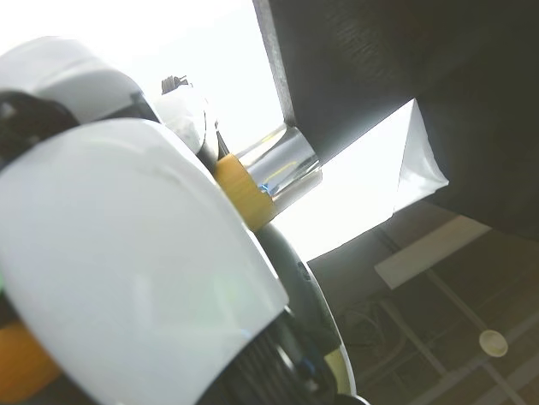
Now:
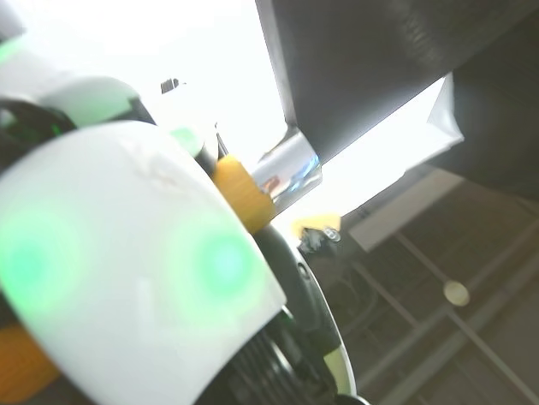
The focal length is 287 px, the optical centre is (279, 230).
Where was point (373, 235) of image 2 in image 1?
[400, 273]
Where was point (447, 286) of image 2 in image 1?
[482, 334]
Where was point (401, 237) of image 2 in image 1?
[434, 277]
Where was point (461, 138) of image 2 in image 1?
[446, 183]
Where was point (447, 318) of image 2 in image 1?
[482, 370]
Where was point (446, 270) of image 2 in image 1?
[483, 318]
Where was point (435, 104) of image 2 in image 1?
[410, 153]
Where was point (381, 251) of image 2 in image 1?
[411, 290]
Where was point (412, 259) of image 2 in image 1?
[446, 302]
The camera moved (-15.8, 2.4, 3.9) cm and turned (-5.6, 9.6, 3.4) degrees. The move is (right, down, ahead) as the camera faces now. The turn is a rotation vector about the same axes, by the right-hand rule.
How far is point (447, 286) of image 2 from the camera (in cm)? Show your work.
In image 1: (482, 334)
Lens distortion: too large to triangulate
Depth by eye ≈ 198.1 cm
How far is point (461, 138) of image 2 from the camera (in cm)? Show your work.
In image 1: (446, 183)
Lens distortion: too large to triangulate
Depth by eye ≈ 65.0 cm
